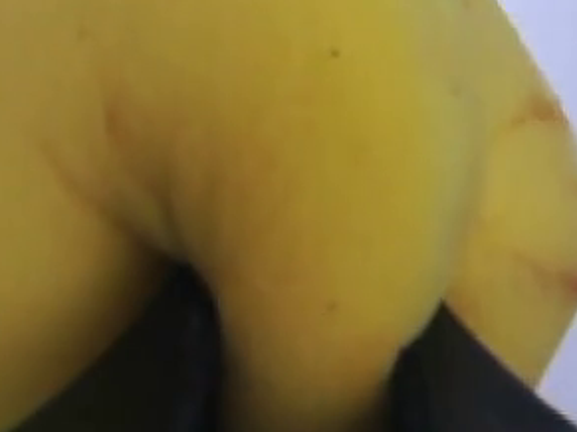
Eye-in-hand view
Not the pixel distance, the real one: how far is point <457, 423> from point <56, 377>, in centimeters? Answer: 7.3 cm
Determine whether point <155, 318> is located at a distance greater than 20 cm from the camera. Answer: no
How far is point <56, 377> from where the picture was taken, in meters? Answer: 0.139 m
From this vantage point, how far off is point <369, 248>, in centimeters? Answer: 10.2 cm
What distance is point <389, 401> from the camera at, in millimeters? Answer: 104 mm
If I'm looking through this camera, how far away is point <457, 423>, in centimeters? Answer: 8.3 cm
